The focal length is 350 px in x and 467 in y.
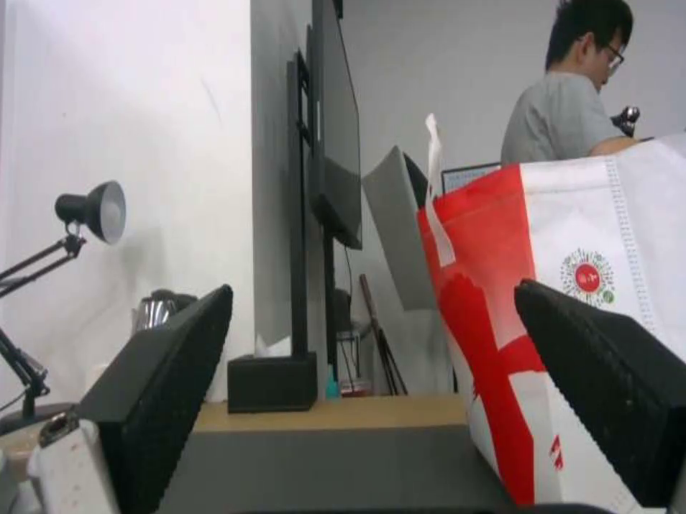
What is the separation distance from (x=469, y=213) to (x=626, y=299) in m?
0.154

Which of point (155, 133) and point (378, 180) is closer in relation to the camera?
point (155, 133)

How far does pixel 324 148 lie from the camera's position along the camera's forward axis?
93.2 cm

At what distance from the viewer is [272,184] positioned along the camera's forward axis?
114.6 centimetres

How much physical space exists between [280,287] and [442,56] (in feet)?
9.487

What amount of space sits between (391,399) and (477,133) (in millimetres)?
2741

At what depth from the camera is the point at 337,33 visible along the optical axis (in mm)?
1246

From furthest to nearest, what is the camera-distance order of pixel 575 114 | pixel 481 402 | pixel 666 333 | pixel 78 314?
pixel 78 314 → pixel 575 114 → pixel 481 402 → pixel 666 333

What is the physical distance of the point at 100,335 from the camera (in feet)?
3.417

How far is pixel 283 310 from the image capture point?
1174 millimetres

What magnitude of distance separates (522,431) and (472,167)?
2730 millimetres

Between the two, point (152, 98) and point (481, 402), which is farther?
point (152, 98)

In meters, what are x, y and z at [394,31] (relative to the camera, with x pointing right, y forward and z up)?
(0.518, 3.493, 1.696)

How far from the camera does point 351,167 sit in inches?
57.31

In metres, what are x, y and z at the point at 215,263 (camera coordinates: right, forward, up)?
(-0.366, 1.006, -0.014)

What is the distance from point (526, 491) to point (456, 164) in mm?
3053

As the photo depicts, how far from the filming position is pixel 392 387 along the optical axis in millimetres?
3063

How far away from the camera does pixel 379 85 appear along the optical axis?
11.398 feet

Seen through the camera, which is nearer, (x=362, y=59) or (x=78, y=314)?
(x=78, y=314)

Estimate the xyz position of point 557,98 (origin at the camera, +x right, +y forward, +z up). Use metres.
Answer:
(0.637, 1.024, 0.354)

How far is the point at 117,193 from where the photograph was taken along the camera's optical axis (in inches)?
35.01

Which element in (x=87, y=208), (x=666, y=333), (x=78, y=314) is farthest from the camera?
(x=78, y=314)

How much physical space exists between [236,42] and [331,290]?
0.864 metres
